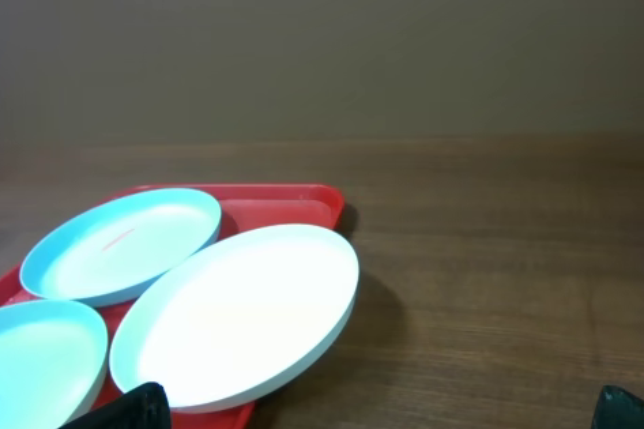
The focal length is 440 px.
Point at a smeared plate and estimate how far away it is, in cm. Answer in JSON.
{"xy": [232, 324], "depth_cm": 33.7}
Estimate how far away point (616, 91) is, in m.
0.516
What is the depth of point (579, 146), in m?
0.528
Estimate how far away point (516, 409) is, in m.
0.263
